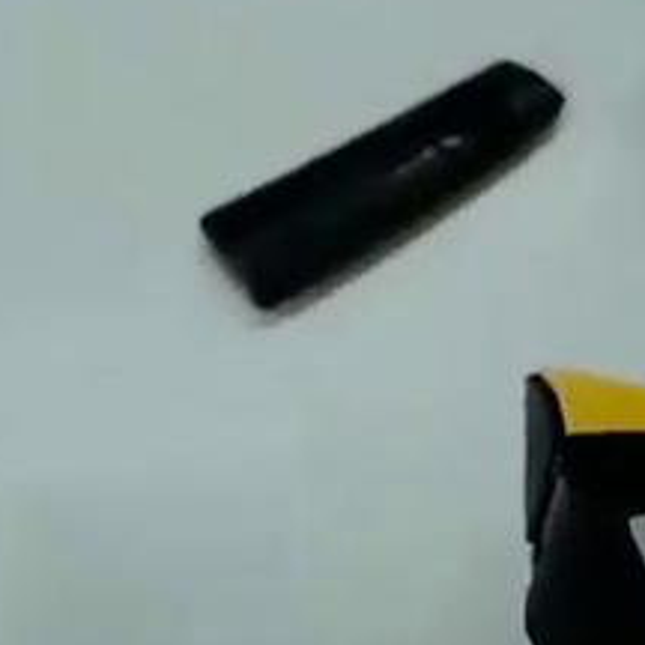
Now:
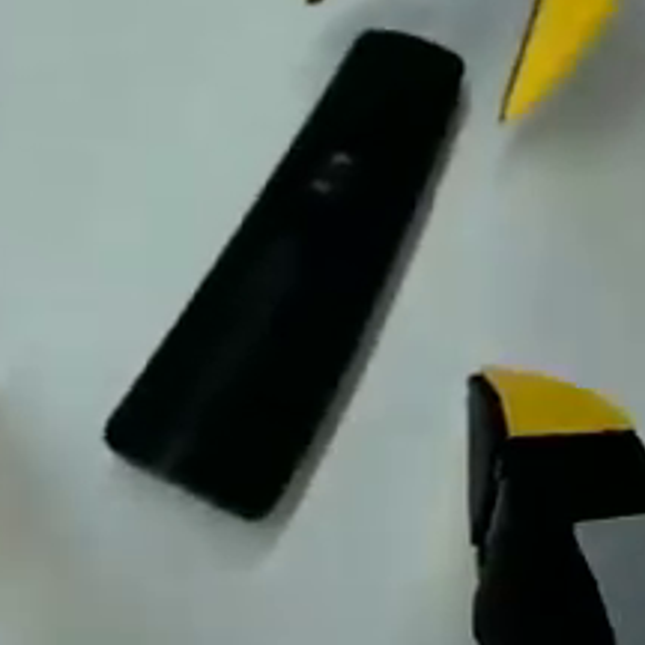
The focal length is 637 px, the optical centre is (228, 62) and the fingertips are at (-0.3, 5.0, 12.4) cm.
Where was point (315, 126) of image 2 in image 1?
[440, 108]
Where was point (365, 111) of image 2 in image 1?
[482, 109]
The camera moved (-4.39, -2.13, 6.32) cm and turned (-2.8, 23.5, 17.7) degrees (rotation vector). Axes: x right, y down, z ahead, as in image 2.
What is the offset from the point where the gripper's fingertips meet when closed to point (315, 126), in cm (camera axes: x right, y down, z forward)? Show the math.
Same point in image 1: (440, 108)
Lens distortion: small
Without the rotation = (440, 108) rotated by (2.8, -23.5, -17.7) degrees = (174, 51)
Disparity in x = 174 - 315 = -141 px
Pixels from centre = 174 - 228 = -54 px
Depth = (focal length * move right - pixels from centre * move ahead) / disparity = (637 * (-4.39) - (-54) * 6.32) / (-141) = (-2796.43 - (-341.28)) / (-141) = -2455.15 / (-141) = 17.4 cm
Right of the camera = (x - centre x) * depth / focal length = (315 - 228) * 17.4 / 637 = 2.4 cm
Down from the camera = (y - centre y) * depth / focal length = (126 - 62) * 17.4 / 637 = 1.7 cm
Offset = (right, down, depth) - fingertips = (2.4, 1.7, 17.4) - (-0.3, 5.0, 12.4) = (2.7, -3.3, 5.0) cm
Between the fingers? no
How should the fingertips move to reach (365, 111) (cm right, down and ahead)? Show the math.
Same point in image 1: (482, 109)
Lens distortion: too large to triangulate
Depth by eye ~ 18.2 cm
Right of the camera = (x - centre x) * depth / focal length = (365 - 228) * 18.2 / 637 = 3.9 cm
Down from the camera = (y - centre y) * depth / focal length = (111 - 62) * 18.2 / 637 = 1.4 cm
Offset = (right, down, depth) - fingertips = (3.9, 1.4, 18.2) - (-0.3, 5.0, 12.4) = (4.2, -3.6, 5.8) cm
Between the fingers? no
